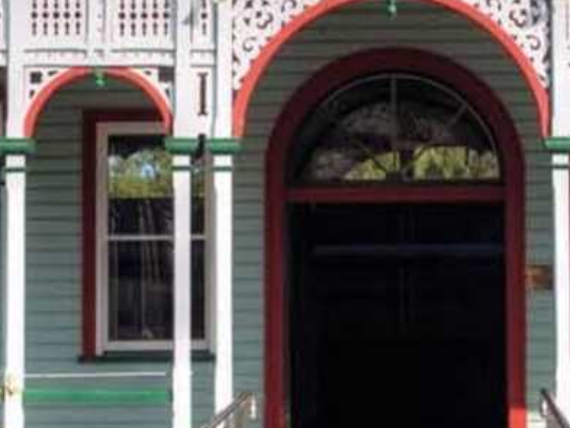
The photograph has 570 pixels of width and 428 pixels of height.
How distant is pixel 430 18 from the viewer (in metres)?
14.8

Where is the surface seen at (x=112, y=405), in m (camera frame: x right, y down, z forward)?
(-1.33, 1.48, 14.99)

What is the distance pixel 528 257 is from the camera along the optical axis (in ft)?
48.5

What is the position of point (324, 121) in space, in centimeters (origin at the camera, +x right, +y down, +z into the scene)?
(31, -73, 1505)

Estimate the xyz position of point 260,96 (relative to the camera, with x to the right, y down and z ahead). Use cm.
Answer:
(-19, -92, 1492)

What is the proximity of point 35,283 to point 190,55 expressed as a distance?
299cm

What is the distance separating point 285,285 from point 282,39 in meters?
2.69

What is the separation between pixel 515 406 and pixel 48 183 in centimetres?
402

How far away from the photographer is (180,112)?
508 inches

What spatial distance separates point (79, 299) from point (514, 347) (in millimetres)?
3397

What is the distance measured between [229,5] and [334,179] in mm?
2477

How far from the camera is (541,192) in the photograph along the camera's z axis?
14.8 metres

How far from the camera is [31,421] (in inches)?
590

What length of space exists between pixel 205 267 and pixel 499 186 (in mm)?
2380

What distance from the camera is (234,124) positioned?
42.3ft

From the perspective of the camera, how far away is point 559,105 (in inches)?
501

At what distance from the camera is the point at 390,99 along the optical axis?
15006 millimetres

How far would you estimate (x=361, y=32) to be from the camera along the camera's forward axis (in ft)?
48.6
